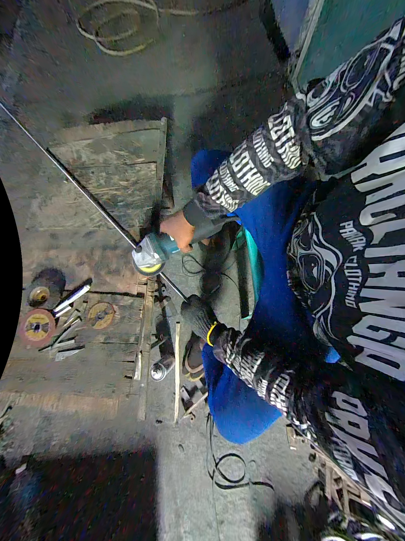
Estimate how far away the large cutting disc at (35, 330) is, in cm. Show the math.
Edge pixels: (37, 308), (37, 347)
True span ≈ 10.1 cm
Span in the image = 347 - 308 = 39 px
Focal length ≈ 180 px
Distance from the camera = focal length * true span / span in the image = 180 * 10.1 / 39 = 46.6 cm
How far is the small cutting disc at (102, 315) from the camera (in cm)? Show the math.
Edge pixels: (87, 315), (114, 315)
True span ≈ 7.4 cm
Span in the image = 114 - 87 = 27 px
Distance from the camera = focal length * true span / span in the image = 180 * 7.4 / 27 = 49.3 cm
